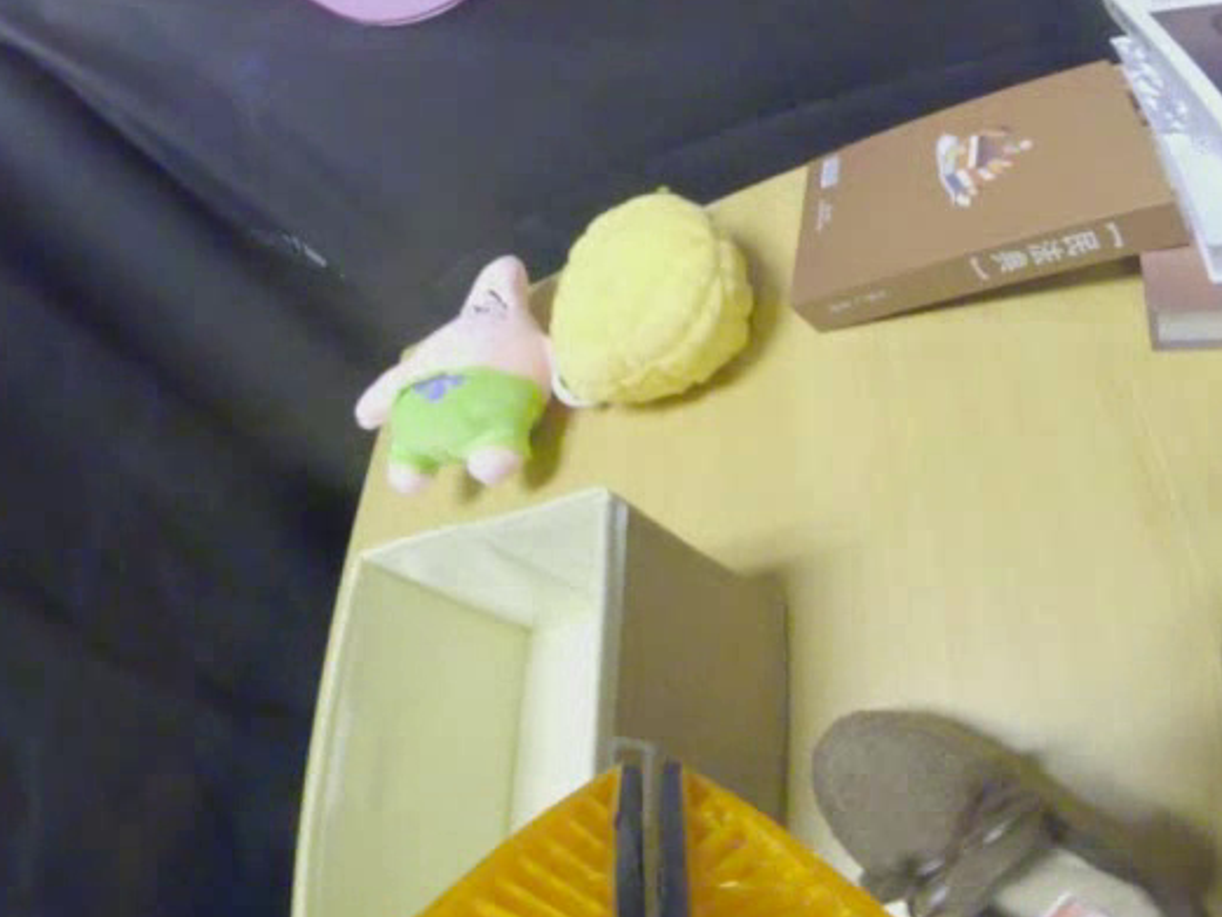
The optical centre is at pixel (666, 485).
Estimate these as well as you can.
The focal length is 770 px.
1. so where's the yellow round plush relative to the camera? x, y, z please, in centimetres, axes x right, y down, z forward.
(-1.1, -14.3, 52.0)
